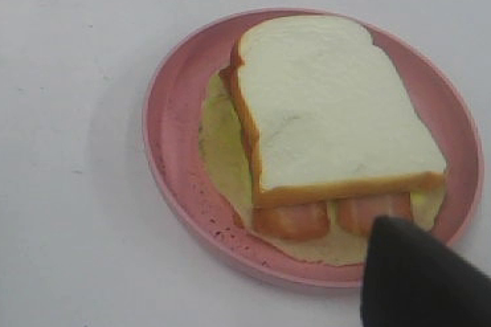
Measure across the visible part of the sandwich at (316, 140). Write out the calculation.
Physical span ≈ 12.6 cm
Endpoints: (222, 192), (406, 92)
Apparent span = sqrt((406 - 222)^2 + (192 - 92)^2) = 209 px
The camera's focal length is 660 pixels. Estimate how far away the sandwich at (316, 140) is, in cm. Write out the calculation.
Depth = focal length * physical span / apparent span = 660 * 12.6 / 209 = 39.8 cm
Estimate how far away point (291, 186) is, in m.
0.361
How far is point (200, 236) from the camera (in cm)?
37.9
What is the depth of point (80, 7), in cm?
51.7
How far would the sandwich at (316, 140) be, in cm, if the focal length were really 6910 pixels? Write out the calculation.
Depth = focal length * physical span / apparent span = 6910 * 12.6 / 209 = 416.6 cm
